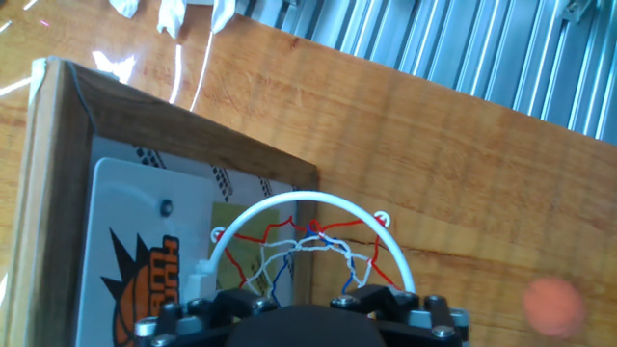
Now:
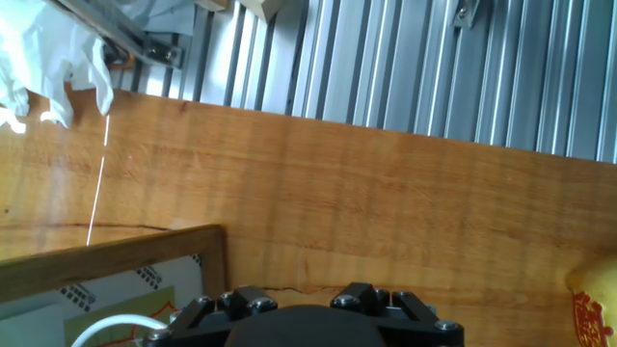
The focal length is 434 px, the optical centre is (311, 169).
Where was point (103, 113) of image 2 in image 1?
[214, 32]
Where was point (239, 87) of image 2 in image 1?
[351, 34]
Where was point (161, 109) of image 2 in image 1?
[272, 40]
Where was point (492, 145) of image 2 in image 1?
[586, 135]
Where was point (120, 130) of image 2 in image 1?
[227, 53]
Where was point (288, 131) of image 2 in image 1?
[395, 86]
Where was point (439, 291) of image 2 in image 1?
[522, 270]
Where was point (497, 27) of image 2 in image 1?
[601, 28]
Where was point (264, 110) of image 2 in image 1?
[374, 61]
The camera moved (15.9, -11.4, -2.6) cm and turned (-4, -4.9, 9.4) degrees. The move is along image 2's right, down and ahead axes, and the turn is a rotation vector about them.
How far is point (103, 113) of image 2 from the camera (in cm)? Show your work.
Same point in image 1: (214, 32)
Lens distortion: small
With the camera's turn undone = (214, 32) rotated by (4, 4.9, -9.4) degrees = (227, 16)
Shift in x = 227 - 103 = 124 px
Pixels from centre = 227 - 311 = -84 px
Depth = (focal length * move right - pixels from centre * move ahead) / shift = (434 * 15.9 - (-84) * (-2.6)) / 124 = (6900.6 - 218.4) / 124 = 6682.2 / 124 = 53.9 cm
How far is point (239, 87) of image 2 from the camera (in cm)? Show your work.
Same point in image 1: (351, 34)
Lens distortion: small
With the camera's turn undone = (351, 34) rotated by (4, 4.9, -9.4) degrees = (364, -9)
Shift in x = 364 - 239 = 125 px
Pixels from centre = 364 - 311 = 53 px
Depth = (focal length * move right - pixels from centre * move ahead) / shift = (434 * 15.9 - 53 * (-2.6)) / 125 = (6900.6 - (-137.8)) / 125 = 7038.4 / 125 = 56.3 cm
